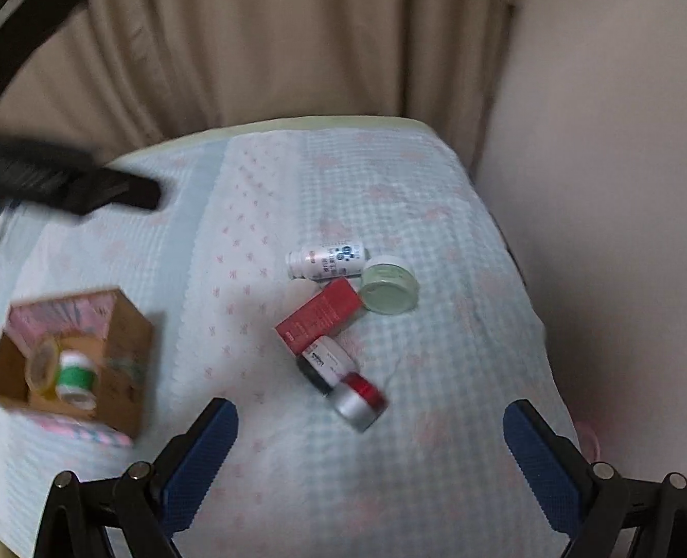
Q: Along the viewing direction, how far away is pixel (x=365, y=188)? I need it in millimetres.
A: 553 mm
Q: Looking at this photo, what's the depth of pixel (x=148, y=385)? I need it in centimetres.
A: 33.8 cm
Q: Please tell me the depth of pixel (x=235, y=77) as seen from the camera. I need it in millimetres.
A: 655 mm
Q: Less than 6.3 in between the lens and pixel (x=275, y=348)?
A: nope
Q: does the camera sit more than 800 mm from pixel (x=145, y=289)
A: nope
